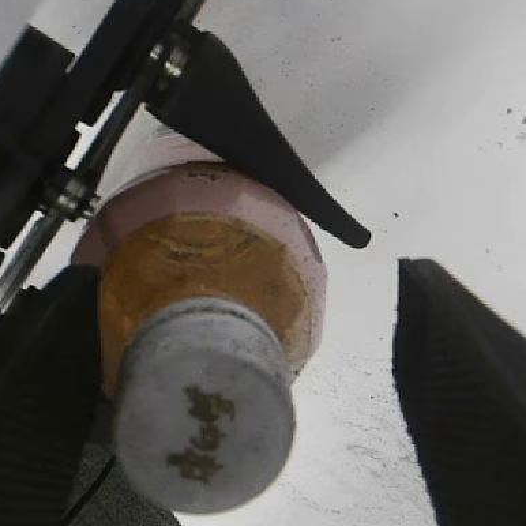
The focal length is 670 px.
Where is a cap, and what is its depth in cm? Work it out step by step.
Location: (206, 417)
Edge pixels: (116, 405), (292, 405)
Apparent size = 292 - 116 = 176 px
True size ≈ 2.6 cm
Distance = focal length * true size / apparent size = 670 * 2.6 / 176 = 9.9 cm
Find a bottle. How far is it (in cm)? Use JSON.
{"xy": [211, 266], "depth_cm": 13.1}
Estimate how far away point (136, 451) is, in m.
0.097
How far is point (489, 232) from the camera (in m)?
0.328
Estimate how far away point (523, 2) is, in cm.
30.9
